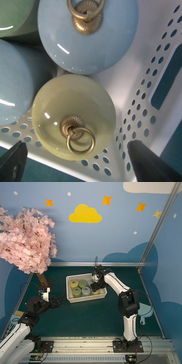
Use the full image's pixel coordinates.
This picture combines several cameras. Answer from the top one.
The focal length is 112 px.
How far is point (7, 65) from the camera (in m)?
0.095
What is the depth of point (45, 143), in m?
0.102
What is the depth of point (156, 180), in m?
0.063
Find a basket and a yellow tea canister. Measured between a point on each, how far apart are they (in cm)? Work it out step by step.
Basket: pixel (166, 119), depth ~ 11.2 cm
Yellow tea canister: pixel (71, 102), depth ~ 9.6 cm
Gap in the image plane ~ 9.6 cm
Depth gap = 11.2 - 9.6 = 1.6 cm
Straight-line distance = sqrt(gap in the image plane**2 + depth gap**2) = sqrt(9.6**2 + 1.6**2) = 9.7 cm
